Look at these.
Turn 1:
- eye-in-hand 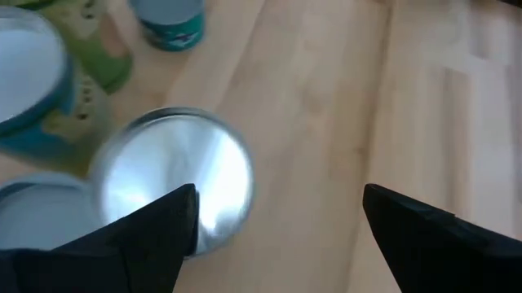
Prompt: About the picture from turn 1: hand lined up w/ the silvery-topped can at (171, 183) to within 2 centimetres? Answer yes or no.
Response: No

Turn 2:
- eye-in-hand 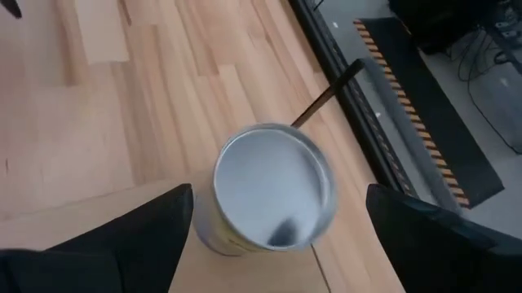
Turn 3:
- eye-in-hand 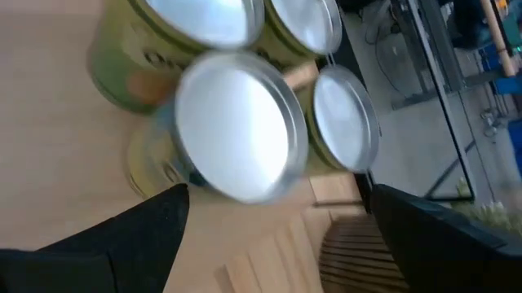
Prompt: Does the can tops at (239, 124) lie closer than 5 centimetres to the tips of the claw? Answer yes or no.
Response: Yes

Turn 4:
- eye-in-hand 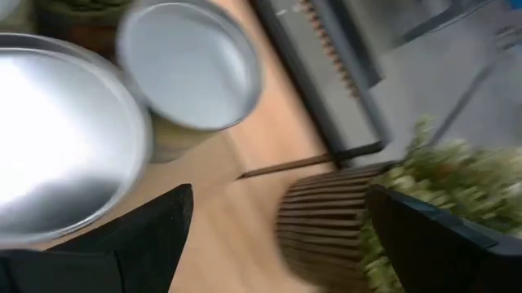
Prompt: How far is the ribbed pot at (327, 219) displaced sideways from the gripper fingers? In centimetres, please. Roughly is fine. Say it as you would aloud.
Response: Five centimetres right

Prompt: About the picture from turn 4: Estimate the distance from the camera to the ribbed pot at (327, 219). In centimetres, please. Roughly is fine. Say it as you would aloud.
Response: Twenty-three centimetres

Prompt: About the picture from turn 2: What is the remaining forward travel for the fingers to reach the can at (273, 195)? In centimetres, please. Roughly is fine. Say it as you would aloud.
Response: Two centimetres

